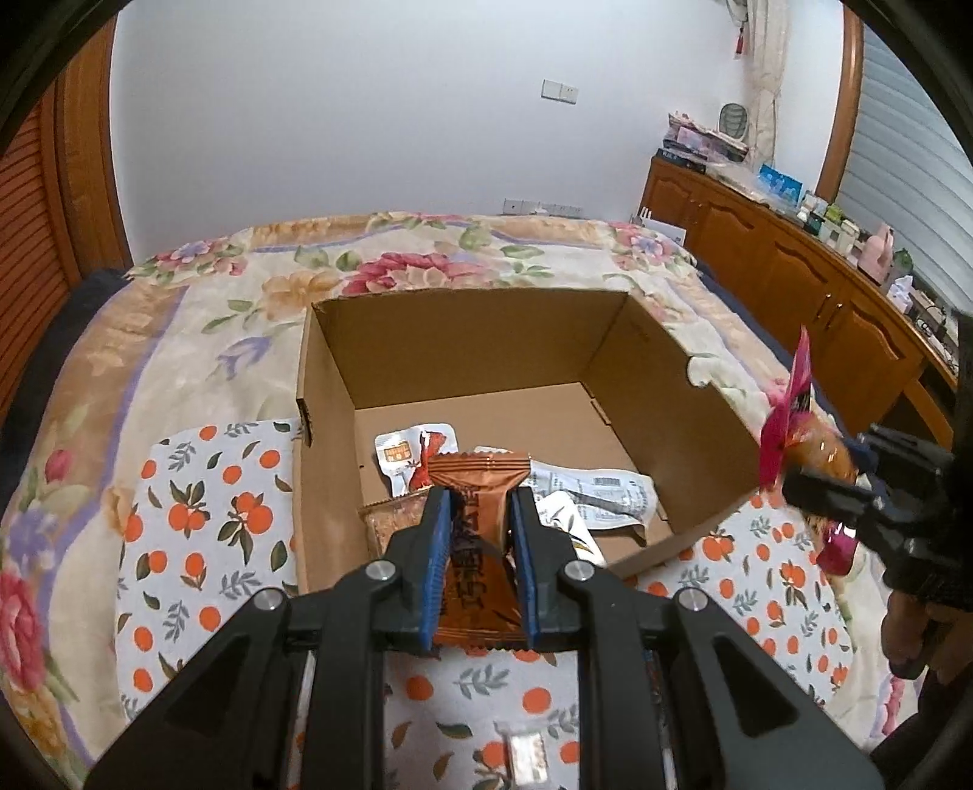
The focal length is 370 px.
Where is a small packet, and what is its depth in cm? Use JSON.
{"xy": [403, 451], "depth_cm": 30.8}
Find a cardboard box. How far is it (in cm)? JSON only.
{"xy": [565, 377], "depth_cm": 41.4}
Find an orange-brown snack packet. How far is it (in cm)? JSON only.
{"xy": [481, 607], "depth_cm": 10.4}
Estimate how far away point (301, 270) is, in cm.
60.2
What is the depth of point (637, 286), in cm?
72.3
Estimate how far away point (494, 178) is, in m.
1.448
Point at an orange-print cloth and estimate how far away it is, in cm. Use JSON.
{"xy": [207, 530], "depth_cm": 23.9}
